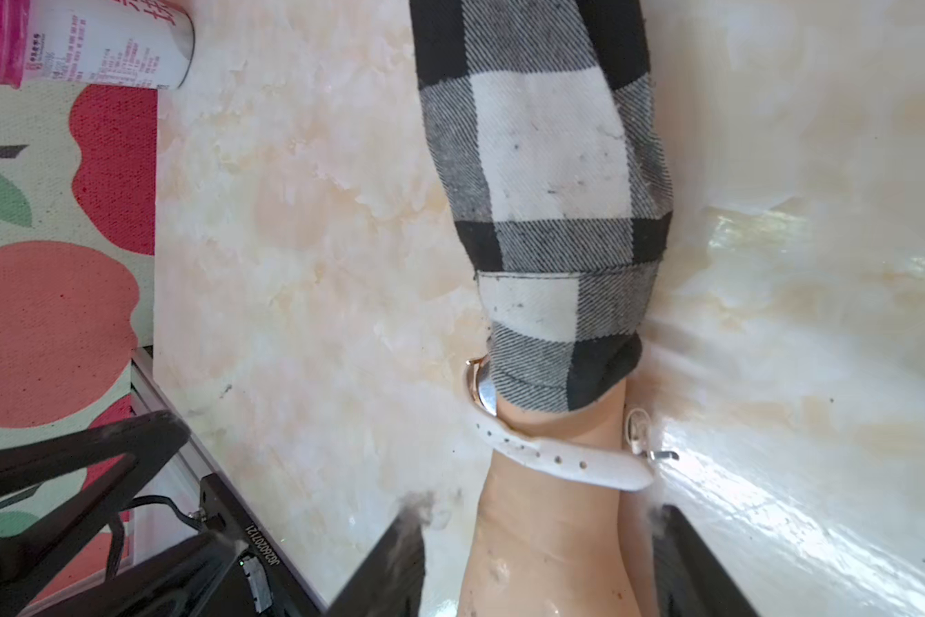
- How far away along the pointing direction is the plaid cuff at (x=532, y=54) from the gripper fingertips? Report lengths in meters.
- 0.071 m.
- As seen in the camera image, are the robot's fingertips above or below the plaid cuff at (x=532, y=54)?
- Below.
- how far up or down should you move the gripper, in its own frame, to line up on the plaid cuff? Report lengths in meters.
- Up 0.083 m.
